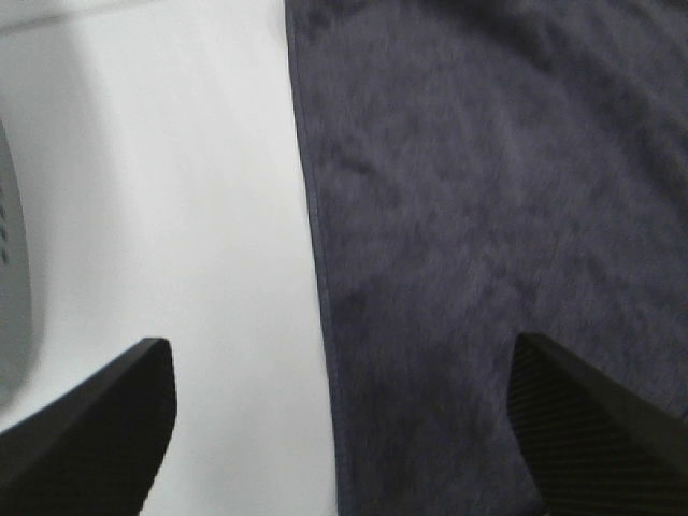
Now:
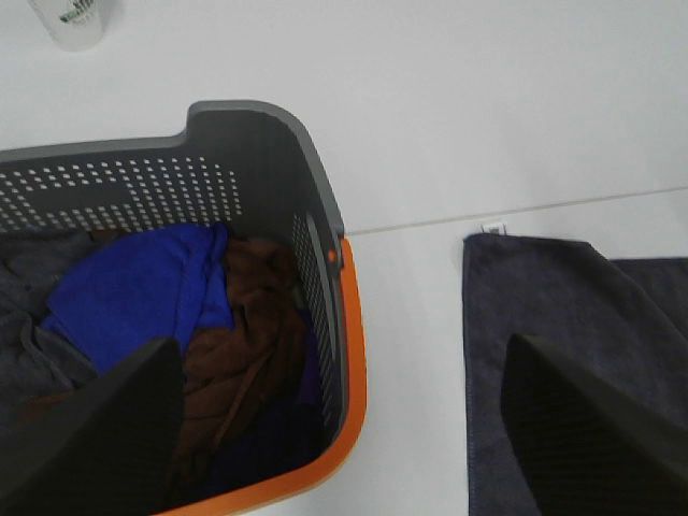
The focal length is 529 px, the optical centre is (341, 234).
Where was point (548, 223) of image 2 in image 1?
out of view
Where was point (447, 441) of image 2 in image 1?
[281, 289]
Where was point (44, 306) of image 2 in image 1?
out of view
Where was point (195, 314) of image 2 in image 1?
out of view
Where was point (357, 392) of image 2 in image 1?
out of view
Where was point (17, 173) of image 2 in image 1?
out of view
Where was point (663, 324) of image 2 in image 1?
[598, 62]
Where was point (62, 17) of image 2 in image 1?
out of view
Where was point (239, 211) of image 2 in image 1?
out of view
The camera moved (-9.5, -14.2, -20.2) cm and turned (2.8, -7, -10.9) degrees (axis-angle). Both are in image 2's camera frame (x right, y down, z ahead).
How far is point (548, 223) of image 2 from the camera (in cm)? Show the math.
Same point in image 1: out of view, so can't triangulate
Depth ≈ 58.0 cm
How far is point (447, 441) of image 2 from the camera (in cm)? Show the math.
Same point in image 1: (281, 289)
Lens distortion: small
With the camera's turn undone = (281, 289) rotated by (-2.8, 7, 10.9) degrees = (334, 308)
Shift in y = 308 - 441 = -133 px
Pixels from centre = 308 - 234 = 74 px
Depth = (focal length · move down - pixels from centre · move ahead) / shift = (529 · (-14.2) - 74 · (-20.2)) / (-133) = (-7511.8 - (-1494.8)) / (-133) = -6017 / (-133) = 45.2 cm
